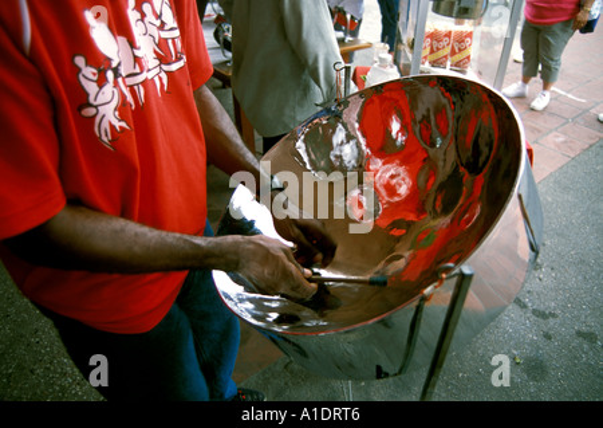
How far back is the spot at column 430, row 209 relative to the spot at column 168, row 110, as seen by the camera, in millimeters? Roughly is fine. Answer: 170 millimeters
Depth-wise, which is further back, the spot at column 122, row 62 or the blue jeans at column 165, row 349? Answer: the blue jeans at column 165, row 349
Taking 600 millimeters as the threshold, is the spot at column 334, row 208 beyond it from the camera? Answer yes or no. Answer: yes
